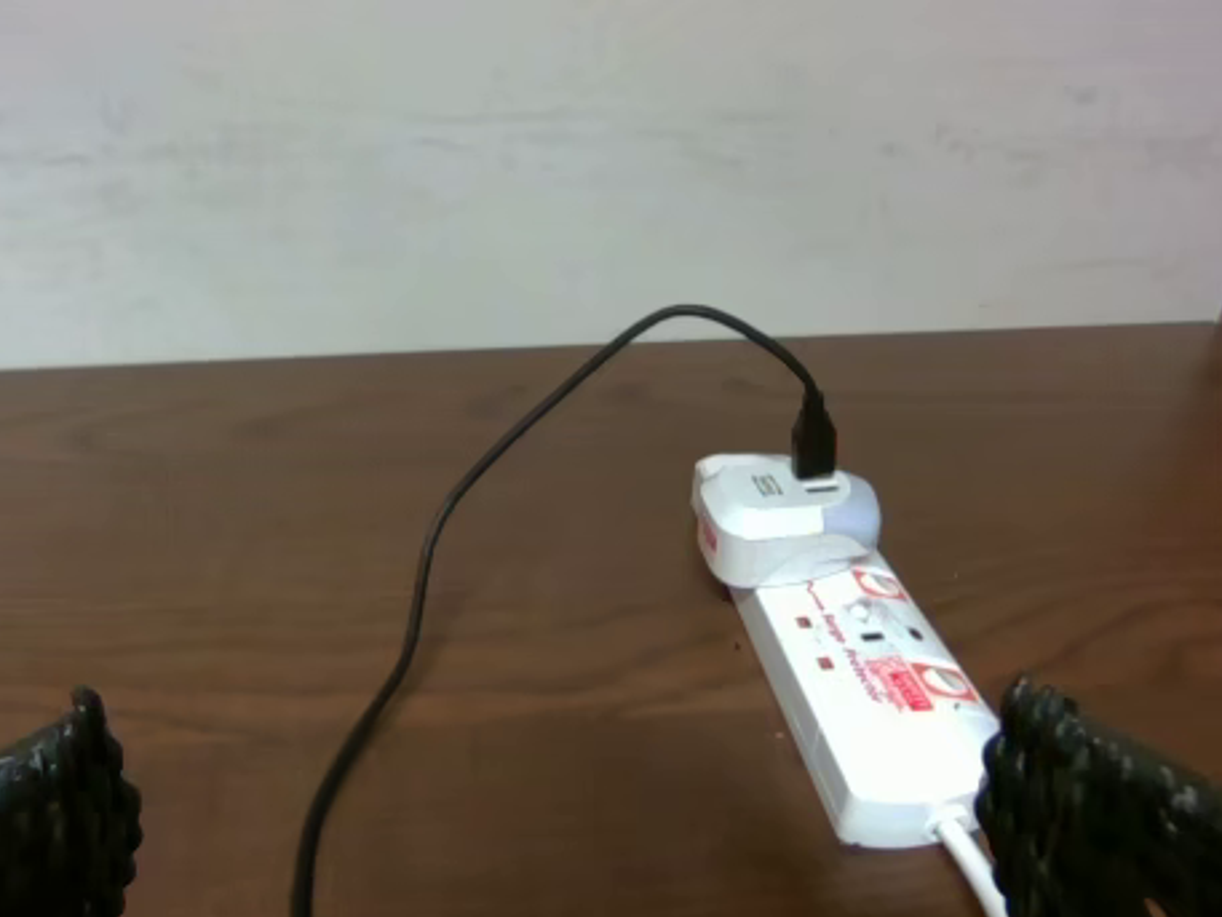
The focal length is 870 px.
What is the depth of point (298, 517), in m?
0.44
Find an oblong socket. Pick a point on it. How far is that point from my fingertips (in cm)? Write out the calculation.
Where the fingertips would meet: at (540, 795), depth ≈ 9.5 cm
Oblong socket: at (857, 680), depth ≈ 30.0 cm
Ahead = object depth − fingertip depth = 30.0 − 9.5 = 20.5 cm
Right of the fingertips ≈ 10.9 cm
Down from the fingertips ≈ 3.6 cm
Distance = √(ahead² + right² + down²) = √(20.5² + 10.9² + 3.6²) = 23.5 cm
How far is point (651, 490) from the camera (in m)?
0.45
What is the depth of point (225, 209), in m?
0.56
